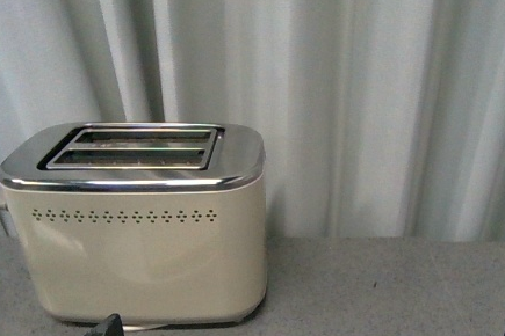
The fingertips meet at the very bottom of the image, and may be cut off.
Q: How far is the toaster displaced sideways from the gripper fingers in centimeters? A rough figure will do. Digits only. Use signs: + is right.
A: -12
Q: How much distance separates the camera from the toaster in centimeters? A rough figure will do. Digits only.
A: 41
